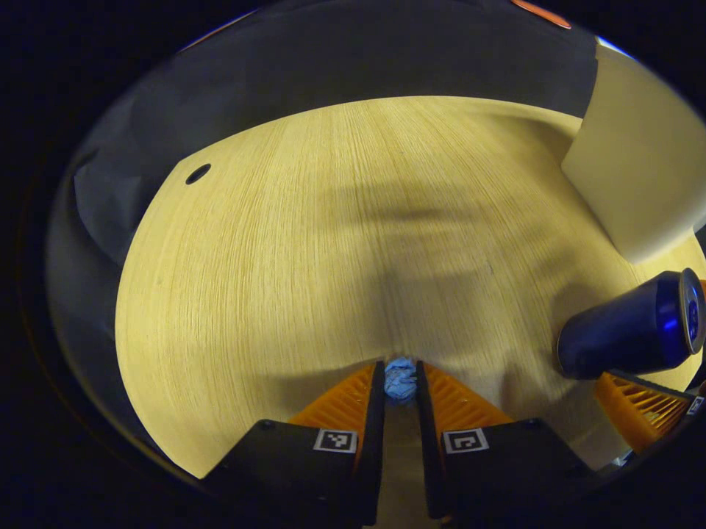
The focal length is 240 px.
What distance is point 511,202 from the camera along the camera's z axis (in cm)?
19.4

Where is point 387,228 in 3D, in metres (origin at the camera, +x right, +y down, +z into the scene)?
(0.030, -0.035, 0.201)

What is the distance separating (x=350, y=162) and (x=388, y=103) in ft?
0.693

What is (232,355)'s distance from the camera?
177 millimetres

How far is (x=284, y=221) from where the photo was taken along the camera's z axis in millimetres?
226

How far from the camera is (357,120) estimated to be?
30.5 cm

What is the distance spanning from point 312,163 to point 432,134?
16.6 cm

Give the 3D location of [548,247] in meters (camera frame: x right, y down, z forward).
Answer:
(0.183, -0.020, 0.165)

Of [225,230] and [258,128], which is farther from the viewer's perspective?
[258,128]

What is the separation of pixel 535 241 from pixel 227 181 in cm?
38.8

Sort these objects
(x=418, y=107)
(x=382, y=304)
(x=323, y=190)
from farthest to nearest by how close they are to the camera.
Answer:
1. (x=418, y=107)
2. (x=323, y=190)
3. (x=382, y=304)

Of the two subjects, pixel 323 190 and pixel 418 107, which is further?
pixel 418 107

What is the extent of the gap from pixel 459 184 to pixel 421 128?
0.459 feet

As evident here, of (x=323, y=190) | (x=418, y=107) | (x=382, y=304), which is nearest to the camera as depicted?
(x=382, y=304)

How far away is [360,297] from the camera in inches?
7.02

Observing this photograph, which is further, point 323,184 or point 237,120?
point 237,120

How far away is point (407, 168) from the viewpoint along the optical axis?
23.3 cm

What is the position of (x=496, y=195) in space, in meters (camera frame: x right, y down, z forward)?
(0.144, -0.083, 0.200)

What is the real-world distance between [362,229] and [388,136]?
6.96 inches

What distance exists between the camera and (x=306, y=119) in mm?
334

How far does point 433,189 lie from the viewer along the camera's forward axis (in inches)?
8.43

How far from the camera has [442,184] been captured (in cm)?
21.6

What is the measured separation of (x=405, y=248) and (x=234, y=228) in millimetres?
187
